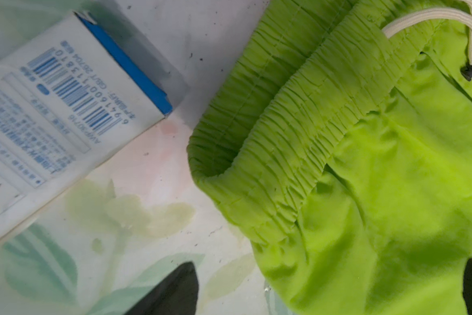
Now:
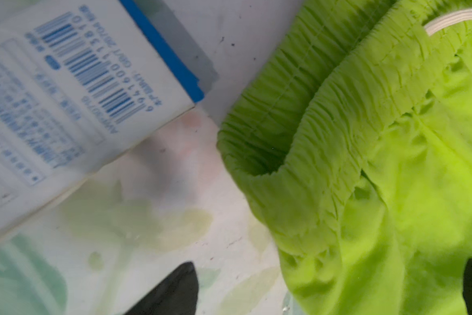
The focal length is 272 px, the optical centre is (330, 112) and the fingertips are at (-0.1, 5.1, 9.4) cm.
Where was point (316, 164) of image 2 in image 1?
[267, 165]
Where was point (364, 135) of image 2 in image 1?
[326, 134]
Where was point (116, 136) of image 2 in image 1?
[99, 146]
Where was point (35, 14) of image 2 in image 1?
[27, 51]
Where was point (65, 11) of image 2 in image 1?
[50, 46]
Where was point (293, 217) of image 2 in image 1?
[248, 211]
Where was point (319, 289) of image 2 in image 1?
[286, 272]
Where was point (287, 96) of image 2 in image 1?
[249, 103]
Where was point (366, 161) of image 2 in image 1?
[332, 158]
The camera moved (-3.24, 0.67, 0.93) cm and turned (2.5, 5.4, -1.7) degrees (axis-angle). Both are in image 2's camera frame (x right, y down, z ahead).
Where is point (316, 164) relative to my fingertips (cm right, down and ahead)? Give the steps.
Same point in image 1: (267, 165)
Lens distortion: small
With the camera's turn undone = (267, 165) rotated by (-2.5, -5.4, 1.7) degrees = (237, 177)
Disparity in x = 237 - 316 = -79 px
Pixels from centre = 237 - 330 = -93 px
Depth = (focal length · move right - pixels from centre · move ahead) / disparity = (272 · (-3.24) - (-93) · 0.93) / (-79) = (-881.28 - (-86.49)) / (-79) = -794.79 / (-79) = 10.1 cm
Right of the camera = (x - centre x) · depth / focal length = (316 - 330) · 10.1 / 272 = -0.5 cm
Down from the camera = (y - centre y) · depth / focal length = (164 - 112) · 10.1 / 272 = 1.9 cm
Offset = (right, down, depth) - fingertips = (-0.5, 1.9, 10.1) - (-0.1, 5.1, 9.4) = (-0.4, -3.2, 0.7) cm
Would closing now pinch that exact spot? no
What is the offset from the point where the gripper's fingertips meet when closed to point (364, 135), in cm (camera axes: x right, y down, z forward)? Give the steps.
Same point in image 1: (326, 134)
Lens distortion: small
With the camera's turn undone = (326, 134) rotated by (-2.5, -5.4, 1.7) degrees = (299, 146)
Disparity in x = 299 - 364 = -65 px
Pixels from centre = 299 - 330 = -31 px
Depth = (focal length · move right - pixels from centre · move ahead) / disparity = (272 · (-3.24) - (-31) · 0.93) / (-65) = (-881.28 - (-28.83)) / (-65) = -852.45 / (-65) = 13.1 cm
Right of the camera = (x - centre x) · depth / focal length = (364 - 330) · 13.1 / 272 = 1.6 cm
Down from the camera = (y - centre y) · depth / focal length = (135 - 112) · 13.1 / 272 = 1.1 cm
Offset = (right, down, depth) - fingertips = (1.6, 1.1, 13.1) - (-0.1, 5.1, 9.4) = (1.7, -4.0, 3.7) cm
Would closing now pinch that exact spot? no
